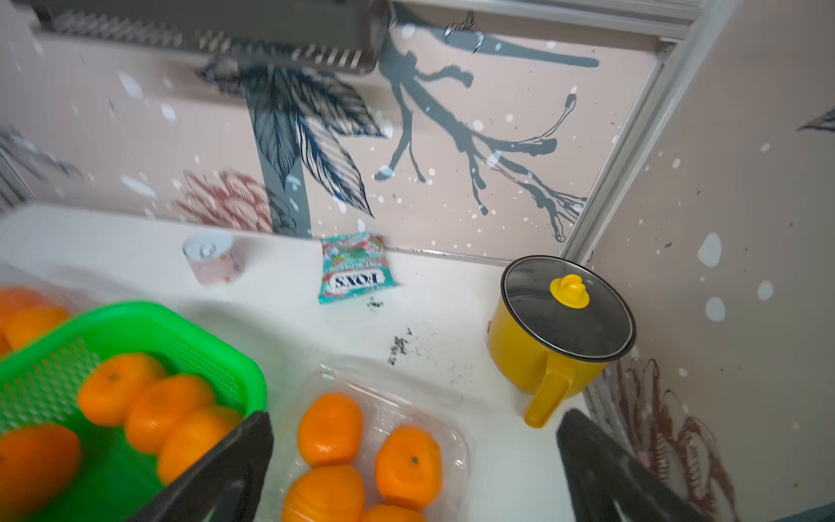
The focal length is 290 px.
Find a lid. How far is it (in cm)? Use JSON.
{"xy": [566, 307], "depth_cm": 37.4}
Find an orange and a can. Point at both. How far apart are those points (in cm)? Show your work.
Orange: pixel (328, 437), depth ≈ 31.2 cm
Can: pixel (207, 249), depth ≈ 49.1 cm
Gap in the image plane ≈ 32.2 cm
Depth gap = 49.1 - 31.2 = 17.9 cm
Distance = sqrt(gap in the image plane^2 + depth gap^2) = sqrt(32.2^2 + 17.9^2) = 36.8 cm
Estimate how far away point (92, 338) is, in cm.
34.1
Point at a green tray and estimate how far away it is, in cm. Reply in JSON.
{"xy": [152, 334], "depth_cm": 36.1}
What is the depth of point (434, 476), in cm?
29.8
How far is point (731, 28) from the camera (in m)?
0.343
